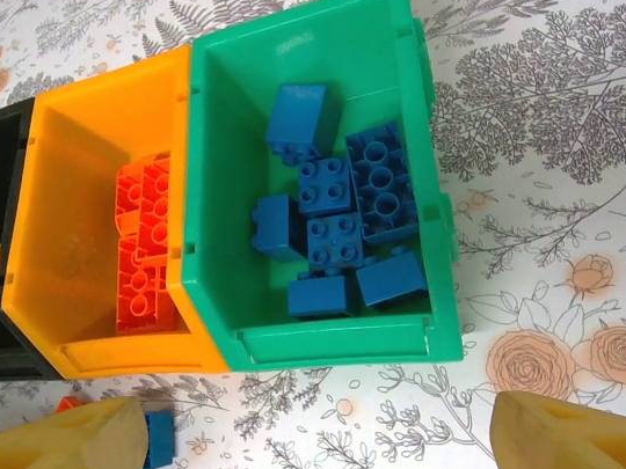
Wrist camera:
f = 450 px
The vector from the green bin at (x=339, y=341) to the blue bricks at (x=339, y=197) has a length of 3.2 inches.
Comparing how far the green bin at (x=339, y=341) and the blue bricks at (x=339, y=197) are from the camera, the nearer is the green bin.
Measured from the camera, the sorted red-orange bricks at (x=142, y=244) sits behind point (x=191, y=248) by 2.0 inches.
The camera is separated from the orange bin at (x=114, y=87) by 10.8 inches.
